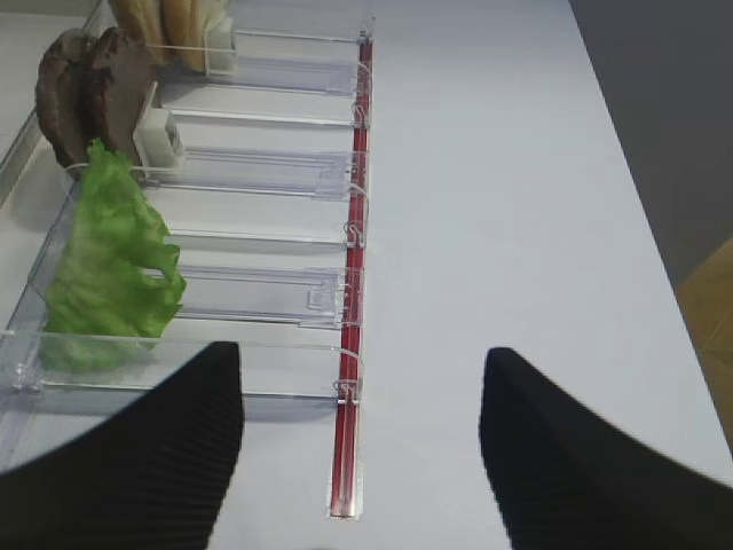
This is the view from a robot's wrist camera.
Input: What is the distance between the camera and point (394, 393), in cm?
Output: ~30.2 cm
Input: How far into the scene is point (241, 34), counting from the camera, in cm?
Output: ~48.9 cm
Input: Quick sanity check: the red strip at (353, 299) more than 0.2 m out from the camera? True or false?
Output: true
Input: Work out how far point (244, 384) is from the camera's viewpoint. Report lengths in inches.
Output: ~11.8 in
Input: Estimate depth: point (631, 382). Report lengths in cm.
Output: ~31.5 cm
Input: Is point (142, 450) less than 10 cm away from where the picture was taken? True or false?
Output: true
